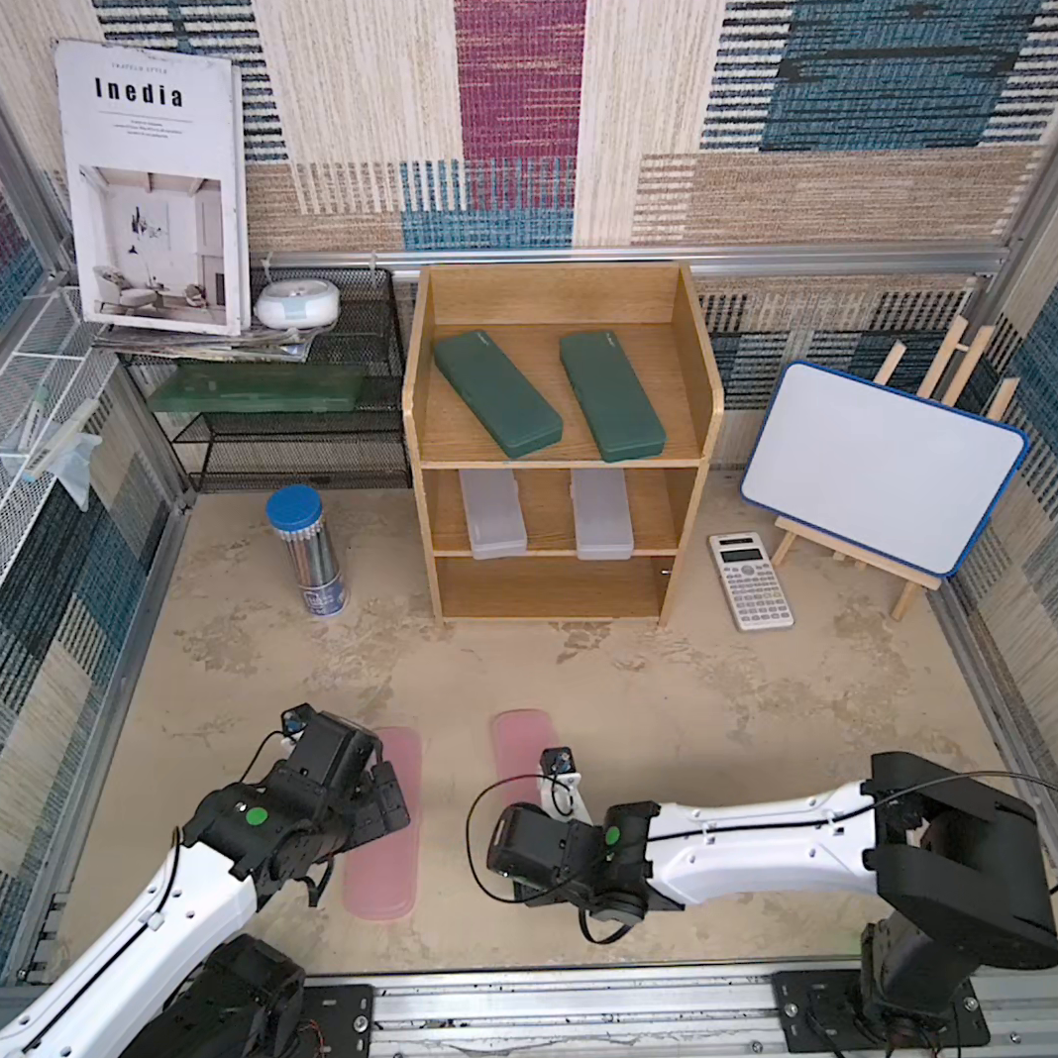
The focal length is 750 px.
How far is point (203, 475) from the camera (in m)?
1.137
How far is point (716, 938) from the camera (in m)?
0.806
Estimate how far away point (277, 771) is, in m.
0.624
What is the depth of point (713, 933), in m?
0.809
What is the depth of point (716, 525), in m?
1.198
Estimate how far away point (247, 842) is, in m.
0.546
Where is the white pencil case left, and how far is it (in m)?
(494, 515), 0.933 m
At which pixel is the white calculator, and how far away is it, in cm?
(751, 584), 107.6 cm
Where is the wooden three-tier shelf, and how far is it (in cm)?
(548, 421), 81.8 cm
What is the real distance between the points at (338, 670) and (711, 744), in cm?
49.8
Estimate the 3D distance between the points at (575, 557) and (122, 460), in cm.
69.9
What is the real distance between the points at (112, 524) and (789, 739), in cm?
97.3
